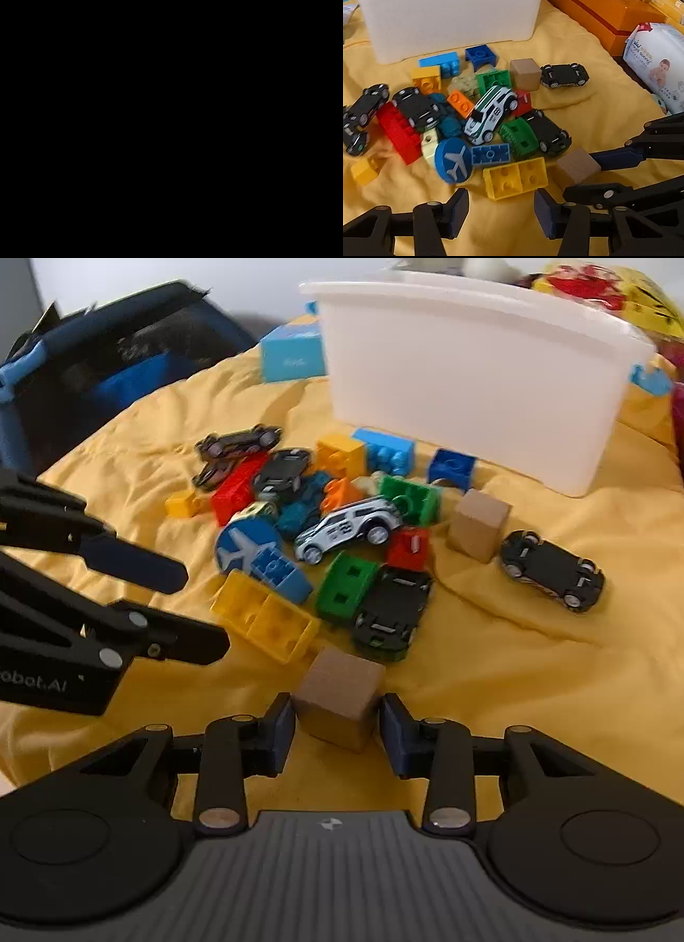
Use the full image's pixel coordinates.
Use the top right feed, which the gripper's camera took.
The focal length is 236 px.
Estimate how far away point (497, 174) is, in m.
0.179
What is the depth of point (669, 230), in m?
0.090
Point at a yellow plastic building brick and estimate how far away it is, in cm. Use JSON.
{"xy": [515, 177], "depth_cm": 18.0}
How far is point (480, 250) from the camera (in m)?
0.159
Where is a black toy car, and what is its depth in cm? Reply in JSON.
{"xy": [564, 75], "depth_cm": 26.8}
